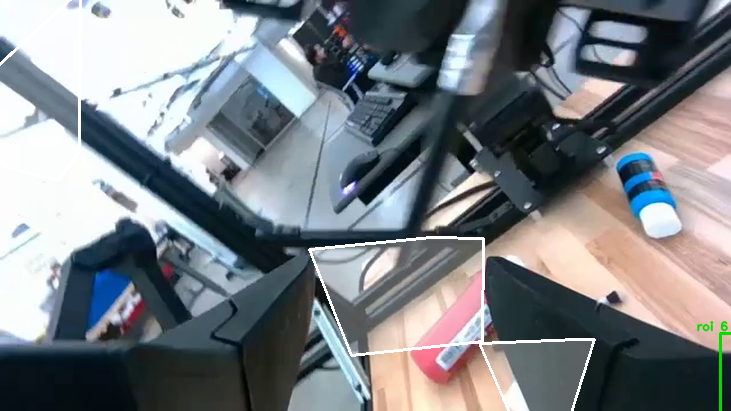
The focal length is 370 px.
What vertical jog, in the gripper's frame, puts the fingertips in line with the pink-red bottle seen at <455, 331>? down 8.3in
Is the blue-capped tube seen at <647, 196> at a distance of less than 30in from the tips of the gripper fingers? yes
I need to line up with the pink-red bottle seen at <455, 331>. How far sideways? right 3.4in
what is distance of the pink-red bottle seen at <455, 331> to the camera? 15.8in
